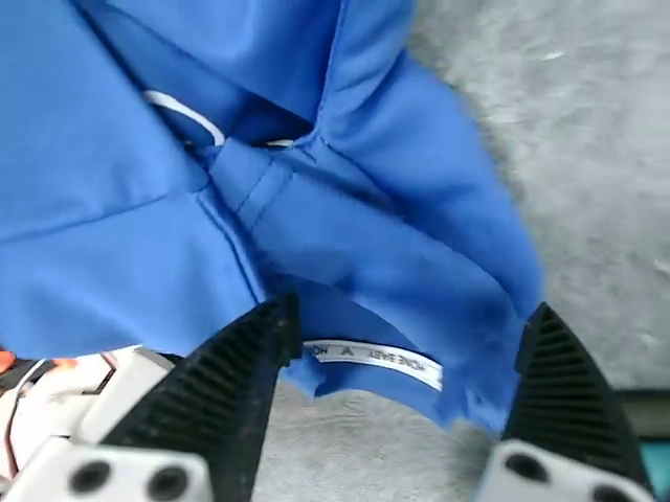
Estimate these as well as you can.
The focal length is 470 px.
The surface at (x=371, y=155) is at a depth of 0.139 metres.
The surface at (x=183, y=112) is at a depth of 0.146 metres.
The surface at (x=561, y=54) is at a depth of 0.122 metres.
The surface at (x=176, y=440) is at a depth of 0.084 metres.
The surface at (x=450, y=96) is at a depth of 0.131 metres.
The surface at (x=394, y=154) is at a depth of 0.137 metres.
